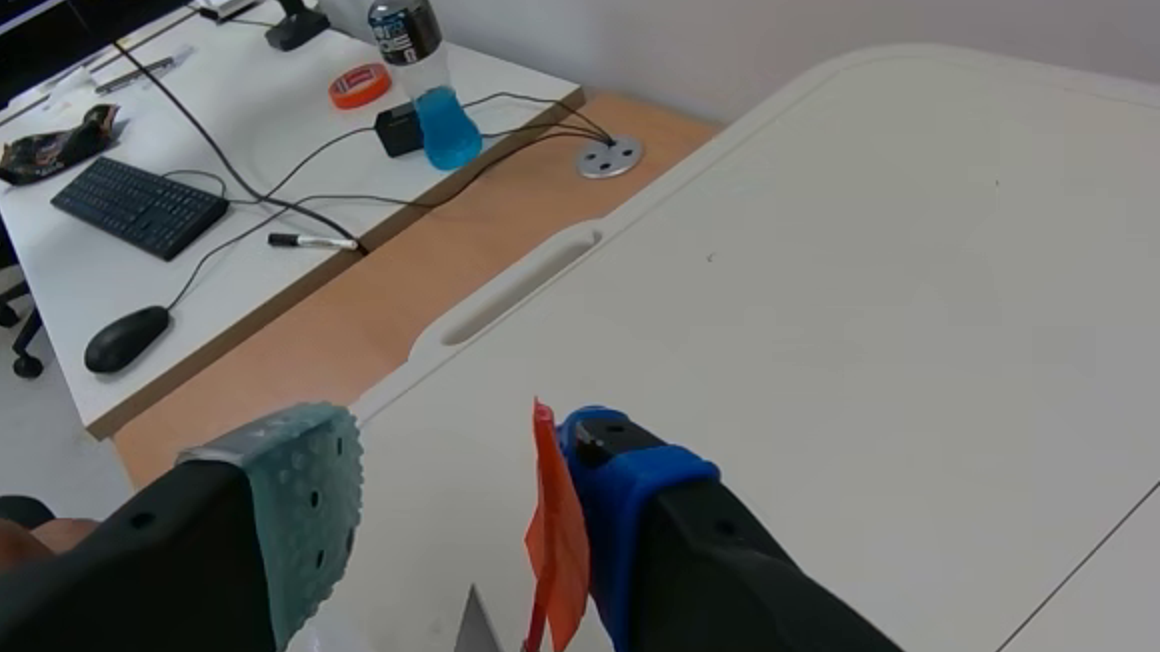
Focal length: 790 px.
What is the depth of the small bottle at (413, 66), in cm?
84.9
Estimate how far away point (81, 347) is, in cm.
91.1
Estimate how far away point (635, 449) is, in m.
0.095
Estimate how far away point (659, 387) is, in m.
0.339
